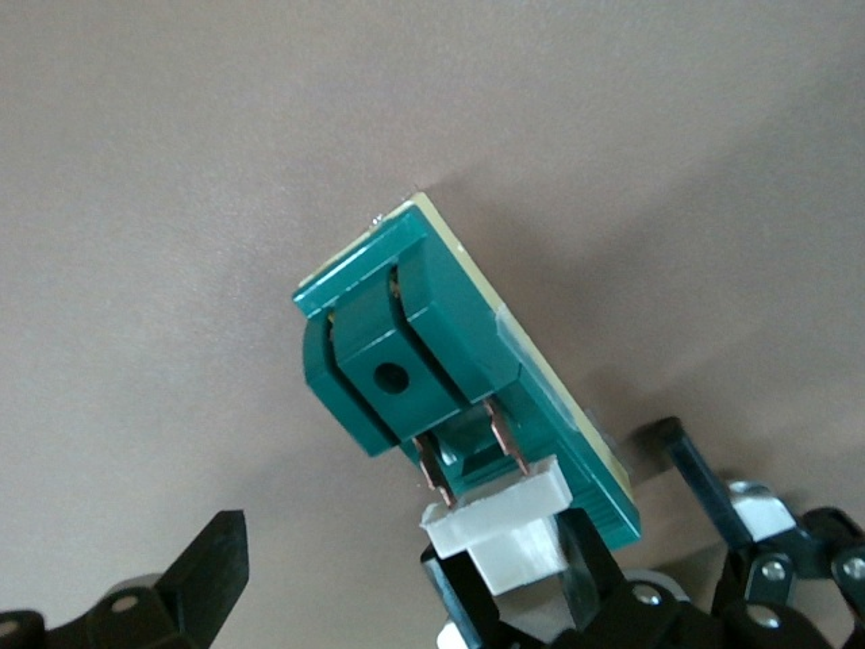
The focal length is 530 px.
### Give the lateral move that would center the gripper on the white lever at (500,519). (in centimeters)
2.8 cm to the right

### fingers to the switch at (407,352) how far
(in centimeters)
7.3 cm

